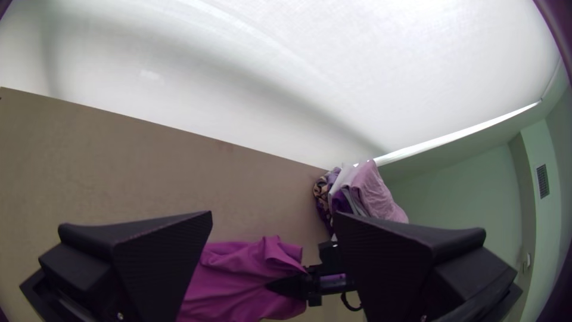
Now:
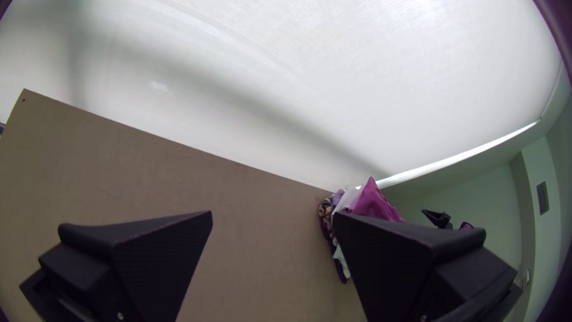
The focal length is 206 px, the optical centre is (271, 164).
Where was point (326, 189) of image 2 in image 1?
[321, 167]
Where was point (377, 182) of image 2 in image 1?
[375, 160]
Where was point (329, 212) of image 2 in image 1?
[325, 191]
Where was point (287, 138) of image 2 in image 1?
[278, 114]
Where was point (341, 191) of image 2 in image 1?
[337, 169]
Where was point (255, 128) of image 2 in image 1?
[243, 105]
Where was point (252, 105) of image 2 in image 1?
[238, 80]
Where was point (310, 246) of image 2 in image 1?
[306, 228]
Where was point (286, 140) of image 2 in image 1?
[277, 116]
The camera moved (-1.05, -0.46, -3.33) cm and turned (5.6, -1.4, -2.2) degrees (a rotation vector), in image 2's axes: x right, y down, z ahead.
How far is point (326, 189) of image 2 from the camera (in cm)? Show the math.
In image 1: (321, 167)
Lens distortion: small
With the camera's turn undone = (321, 167) rotated by (-5.6, 1.4, 2.2) degrees = (326, 189)
Parallax in x = 326 - 326 = 0 px, too small to triangulate
Depth by eye ≈ 74.0 cm
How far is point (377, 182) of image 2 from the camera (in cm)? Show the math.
In image 1: (375, 160)
Lens distortion: too large to triangulate
Depth by eye ≈ 105.2 cm
